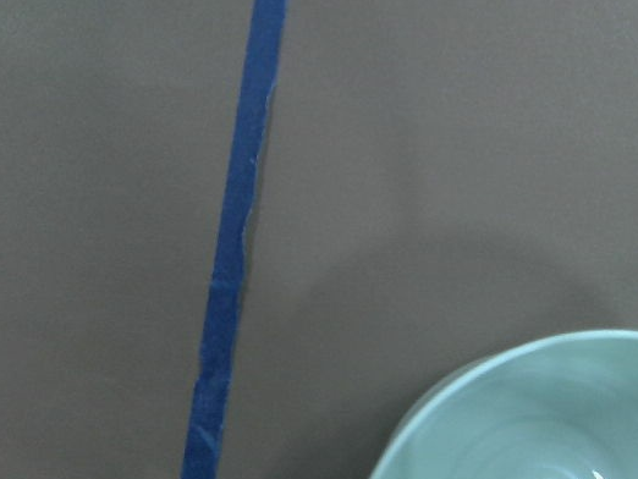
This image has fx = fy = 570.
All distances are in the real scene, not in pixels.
> Based on this photo, what's the distance between point column 48, row 341 and point column 307, row 312?
7.6 cm
> Distance, point column 562, row 197 to point column 456, row 117?
4.0 cm
> If I'm looking through this camera, how far away is point column 307, row 312?
16.7 cm
> Checking: how far is point column 204, row 224 from my camera right now?
16.9 cm
> Is point column 456, row 117 less than 8 cm out from the lens? Yes or no?
No
> What's the range from the camera to point column 153, row 84?
17.0 cm
> How far does point column 562, row 197 lie from the point of view of this shot?
16.8 cm
